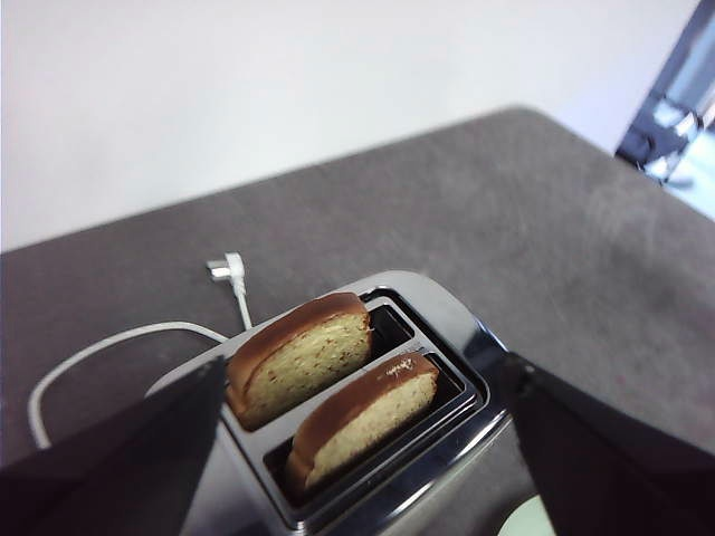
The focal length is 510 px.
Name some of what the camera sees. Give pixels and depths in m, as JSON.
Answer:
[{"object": "bread", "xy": [304, 359], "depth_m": 0.329}]

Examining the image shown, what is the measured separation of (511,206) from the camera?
2.669 feet

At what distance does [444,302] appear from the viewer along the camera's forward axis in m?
0.410

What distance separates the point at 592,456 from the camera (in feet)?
0.296

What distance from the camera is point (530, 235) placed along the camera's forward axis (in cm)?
76.7

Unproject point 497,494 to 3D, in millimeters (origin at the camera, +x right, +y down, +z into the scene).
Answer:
(127, 216, 489)

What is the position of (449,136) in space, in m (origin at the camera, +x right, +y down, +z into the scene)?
(0.155, -0.245, 0.940)

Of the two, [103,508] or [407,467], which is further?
[407,467]

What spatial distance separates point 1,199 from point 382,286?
0.455 metres

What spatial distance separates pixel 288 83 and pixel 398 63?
19.5 centimetres

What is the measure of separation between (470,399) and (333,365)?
9.7cm

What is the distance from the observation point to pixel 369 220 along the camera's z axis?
73.8 cm

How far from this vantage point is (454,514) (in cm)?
47.0

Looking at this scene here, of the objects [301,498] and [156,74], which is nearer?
[301,498]

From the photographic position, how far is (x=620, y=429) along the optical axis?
0.089 meters

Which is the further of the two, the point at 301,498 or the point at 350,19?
the point at 350,19

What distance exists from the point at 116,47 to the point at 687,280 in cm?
79.6

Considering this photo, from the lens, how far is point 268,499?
0.284 metres
